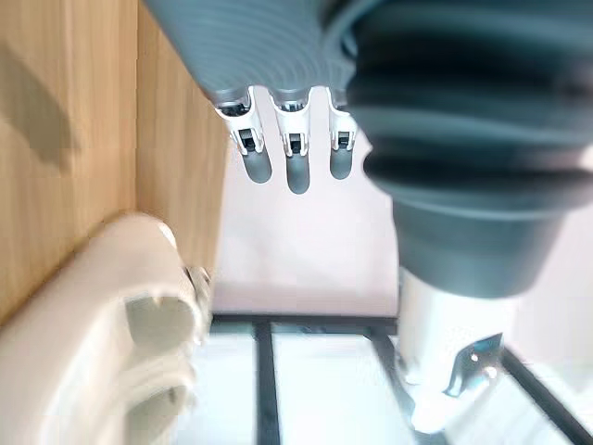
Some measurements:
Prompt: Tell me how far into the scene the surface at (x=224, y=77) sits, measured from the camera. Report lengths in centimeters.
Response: ~7.7cm

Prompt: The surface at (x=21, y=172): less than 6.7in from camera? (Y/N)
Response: Y

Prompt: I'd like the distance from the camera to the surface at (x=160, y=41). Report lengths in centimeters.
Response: ~18.5cm

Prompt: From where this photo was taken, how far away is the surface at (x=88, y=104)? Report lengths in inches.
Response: ~6.0in

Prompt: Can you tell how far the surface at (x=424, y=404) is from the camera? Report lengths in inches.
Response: ~3.0in

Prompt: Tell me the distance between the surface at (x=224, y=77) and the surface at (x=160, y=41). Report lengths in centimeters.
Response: ~15.5cm

